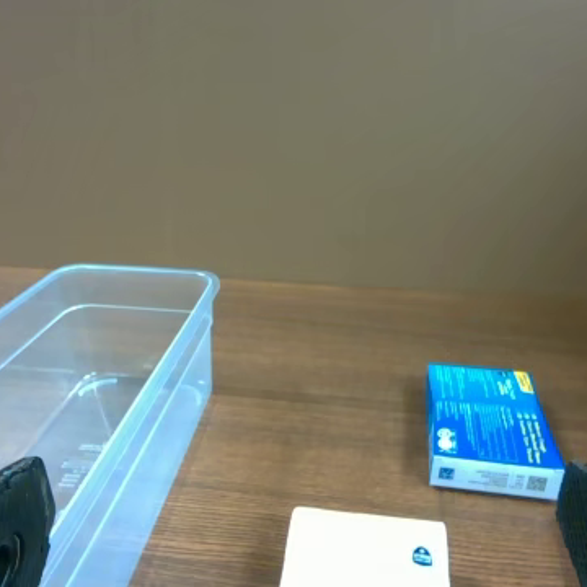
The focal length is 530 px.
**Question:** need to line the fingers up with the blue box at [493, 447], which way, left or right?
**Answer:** Right

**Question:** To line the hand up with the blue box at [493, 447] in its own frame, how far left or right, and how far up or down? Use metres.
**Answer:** 0.112 metres right; 0.164 metres down

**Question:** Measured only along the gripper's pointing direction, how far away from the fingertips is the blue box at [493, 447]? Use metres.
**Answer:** Around 0.199 metres

